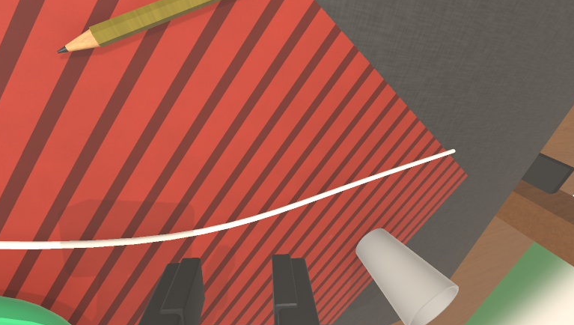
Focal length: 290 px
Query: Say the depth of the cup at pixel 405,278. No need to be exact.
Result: 12 inches
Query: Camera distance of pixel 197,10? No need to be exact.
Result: 6 inches
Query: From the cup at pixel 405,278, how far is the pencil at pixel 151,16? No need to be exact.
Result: 13 inches
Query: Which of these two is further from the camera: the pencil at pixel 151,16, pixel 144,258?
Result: pixel 144,258
